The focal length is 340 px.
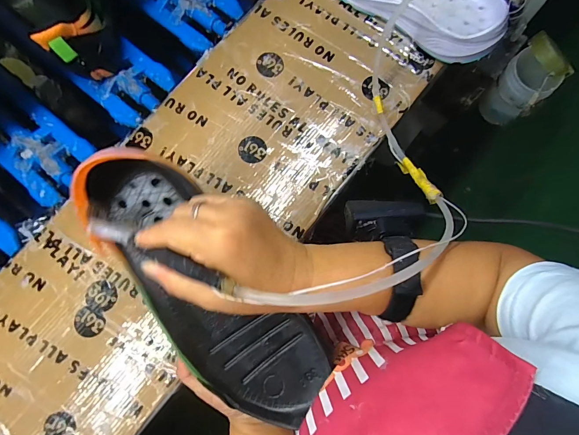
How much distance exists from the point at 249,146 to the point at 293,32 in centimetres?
16.0

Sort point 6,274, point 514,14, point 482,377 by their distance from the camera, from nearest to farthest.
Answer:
point 482,377 < point 514,14 < point 6,274

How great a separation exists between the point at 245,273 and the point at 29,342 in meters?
0.329

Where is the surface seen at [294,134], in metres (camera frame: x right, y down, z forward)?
(0.007, -0.099, 0.408)

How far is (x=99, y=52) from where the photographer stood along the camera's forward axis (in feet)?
1.447

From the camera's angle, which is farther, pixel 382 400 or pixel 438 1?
pixel 438 1

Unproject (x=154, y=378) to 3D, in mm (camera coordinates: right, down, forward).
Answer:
(-142, 171, 380)

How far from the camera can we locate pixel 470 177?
113.8 cm

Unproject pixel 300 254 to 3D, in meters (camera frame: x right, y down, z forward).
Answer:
(0.009, 0.027, 0.248)

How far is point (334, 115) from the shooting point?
406 millimetres

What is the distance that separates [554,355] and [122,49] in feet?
1.896

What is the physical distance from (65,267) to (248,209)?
0.293m

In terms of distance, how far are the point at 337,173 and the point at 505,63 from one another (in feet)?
1.050

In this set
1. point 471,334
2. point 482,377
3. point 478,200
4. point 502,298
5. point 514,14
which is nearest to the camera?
point 482,377

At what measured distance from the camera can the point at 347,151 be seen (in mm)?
398

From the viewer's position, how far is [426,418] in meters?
0.187

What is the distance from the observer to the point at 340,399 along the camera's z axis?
0.794 ft

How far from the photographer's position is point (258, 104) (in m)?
0.416

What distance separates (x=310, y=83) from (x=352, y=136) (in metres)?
0.086

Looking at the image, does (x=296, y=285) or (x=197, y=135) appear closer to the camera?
(x=296, y=285)

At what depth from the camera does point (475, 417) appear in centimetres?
17.0

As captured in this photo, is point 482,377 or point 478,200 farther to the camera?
point 478,200

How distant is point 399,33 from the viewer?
418 mm
